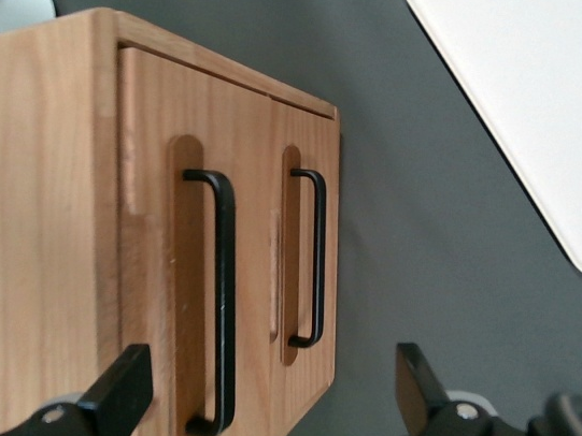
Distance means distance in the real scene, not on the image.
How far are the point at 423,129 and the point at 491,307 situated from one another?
0.670ft

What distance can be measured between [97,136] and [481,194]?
0.371m

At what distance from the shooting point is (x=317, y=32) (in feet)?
1.639

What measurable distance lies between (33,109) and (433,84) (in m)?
0.376

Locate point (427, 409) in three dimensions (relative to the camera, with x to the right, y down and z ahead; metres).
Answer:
(0.034, 0.048, 0.103)

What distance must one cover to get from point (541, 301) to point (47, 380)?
42.7 centimetres

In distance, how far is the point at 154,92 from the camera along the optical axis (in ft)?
0.757

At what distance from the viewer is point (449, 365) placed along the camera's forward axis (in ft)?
1.514

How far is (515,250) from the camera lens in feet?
1.374

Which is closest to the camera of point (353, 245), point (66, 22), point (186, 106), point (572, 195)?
point (66, 22)

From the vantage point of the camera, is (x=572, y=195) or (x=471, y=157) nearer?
(x=572, y=195)

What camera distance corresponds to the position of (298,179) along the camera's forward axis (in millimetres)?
401

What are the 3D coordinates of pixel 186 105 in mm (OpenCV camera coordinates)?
(-65, -70, 255)

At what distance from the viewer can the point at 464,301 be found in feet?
1.469

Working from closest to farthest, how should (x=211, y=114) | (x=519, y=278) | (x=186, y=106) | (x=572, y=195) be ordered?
(x=186, y=106), (x=211, y=114), (x=572, y=195), (x=519, y=278)

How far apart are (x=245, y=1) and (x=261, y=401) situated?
485mm

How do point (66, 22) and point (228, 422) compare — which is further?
point (228, 422)

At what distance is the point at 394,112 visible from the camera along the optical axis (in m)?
0.465

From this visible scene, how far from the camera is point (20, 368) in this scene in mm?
250

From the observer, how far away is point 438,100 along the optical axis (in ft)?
1.449

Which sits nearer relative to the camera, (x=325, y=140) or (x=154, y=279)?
(x=154, y=279)

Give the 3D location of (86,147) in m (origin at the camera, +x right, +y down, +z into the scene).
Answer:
(-0.103, -0.035, 0.207)

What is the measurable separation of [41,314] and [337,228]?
34.1 centimetres
